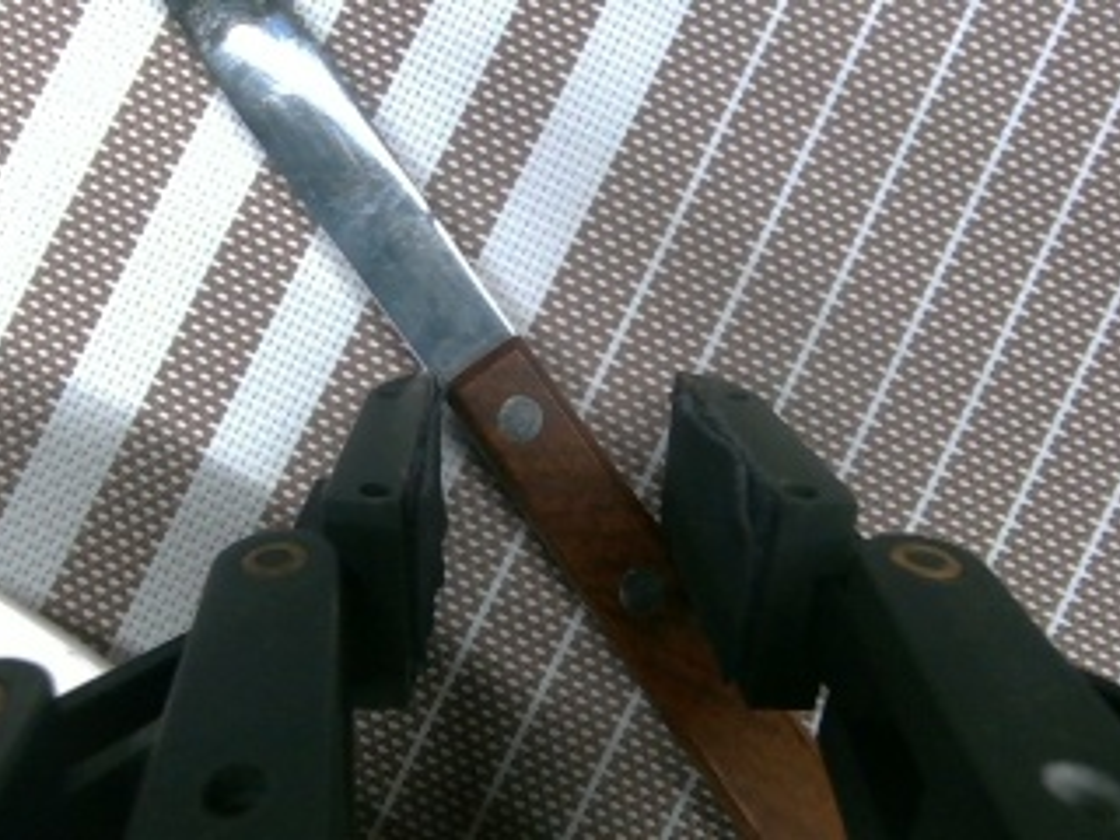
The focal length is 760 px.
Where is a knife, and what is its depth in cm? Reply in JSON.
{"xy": [750, 747], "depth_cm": 9.0}
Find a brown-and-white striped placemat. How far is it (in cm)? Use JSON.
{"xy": [876, 204], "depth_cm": 11.1}
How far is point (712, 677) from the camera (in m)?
0.09
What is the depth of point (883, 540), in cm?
6.9
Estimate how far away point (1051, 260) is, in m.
0.11
